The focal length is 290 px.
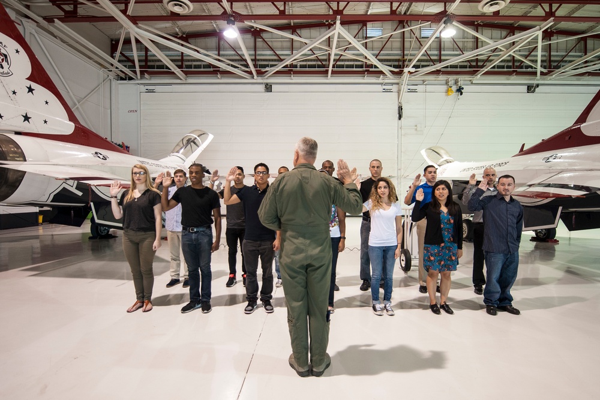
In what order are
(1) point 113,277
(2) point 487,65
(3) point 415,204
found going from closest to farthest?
(3) point 415,204
(1) point 113,277
(2) point 487,65

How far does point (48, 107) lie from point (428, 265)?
7475 millimetres

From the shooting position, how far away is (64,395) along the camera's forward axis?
2.05m

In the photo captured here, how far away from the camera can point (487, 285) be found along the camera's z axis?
11.9 feet

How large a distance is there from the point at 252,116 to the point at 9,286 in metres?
11.6

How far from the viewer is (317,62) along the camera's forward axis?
14391mm

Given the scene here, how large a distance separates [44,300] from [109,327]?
5.41 ft

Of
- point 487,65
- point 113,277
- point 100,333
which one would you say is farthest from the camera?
point 487,65

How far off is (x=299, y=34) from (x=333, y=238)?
43.6ft

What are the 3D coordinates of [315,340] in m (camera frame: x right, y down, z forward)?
(0.12, 1.10, 2.24)

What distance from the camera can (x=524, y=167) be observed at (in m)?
5.93

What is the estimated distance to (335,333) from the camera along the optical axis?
3.01 m

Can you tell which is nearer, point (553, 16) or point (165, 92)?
point (553, 16)

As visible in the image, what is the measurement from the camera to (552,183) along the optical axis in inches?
175

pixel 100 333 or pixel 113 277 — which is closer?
pixel 100 333

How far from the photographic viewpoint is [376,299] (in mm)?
3557

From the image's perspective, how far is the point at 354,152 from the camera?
14.5 m

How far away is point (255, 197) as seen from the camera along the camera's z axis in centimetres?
357

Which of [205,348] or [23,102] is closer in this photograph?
[205,348]

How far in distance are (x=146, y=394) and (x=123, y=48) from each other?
1642cm

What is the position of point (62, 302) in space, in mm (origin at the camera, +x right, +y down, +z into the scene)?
(-3230, 1393, 3871)

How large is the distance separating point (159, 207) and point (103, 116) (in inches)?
509

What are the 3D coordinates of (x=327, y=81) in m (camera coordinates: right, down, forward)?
(1.40, -5.93, 14.31)
